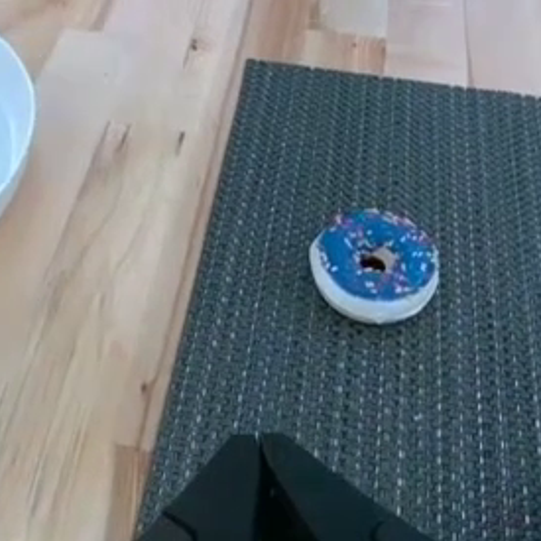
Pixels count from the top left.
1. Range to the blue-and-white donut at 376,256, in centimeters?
Around 24.8 cm
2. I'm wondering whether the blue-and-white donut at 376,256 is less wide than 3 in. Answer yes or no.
Yes
